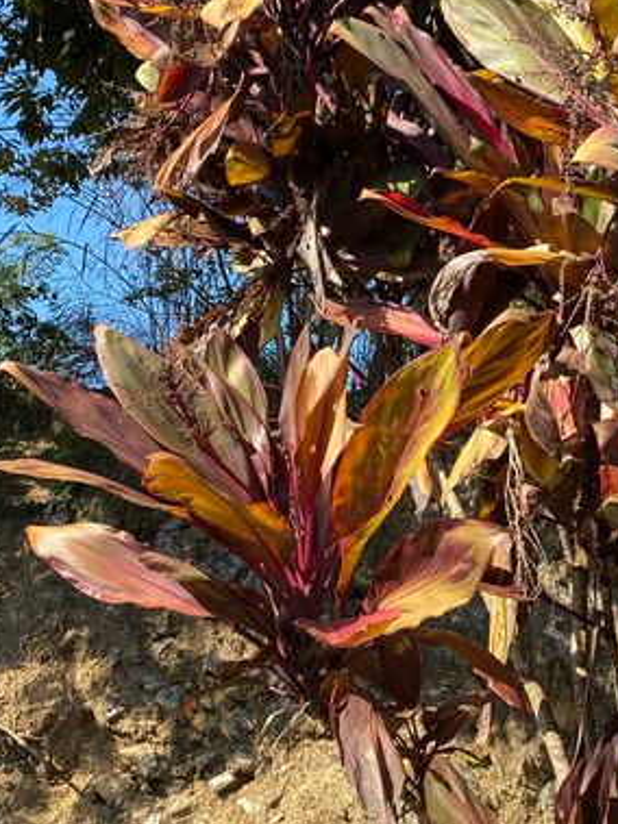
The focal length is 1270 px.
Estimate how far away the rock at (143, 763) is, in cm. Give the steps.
Edge pixels: (126, 763), (167, 763)
Real size ≈ 15.1 cm
Apparent size = 167 − 126 = 41 px
Distance = focal length × real size ÷ apparent size = 1270 × 15.1 ÷ 41 = 467.7 cm
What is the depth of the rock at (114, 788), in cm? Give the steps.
Edge pixels: (84, 789), (137, 788)
Real size ≈ 19.1 cm
Apparent size = √((137 − 84)² + (789 − 788)²) = 53 px
Distance = focal length × real size ÷ apparent size = 1270 × 19.1 ÷ 53 = 457.7 cm
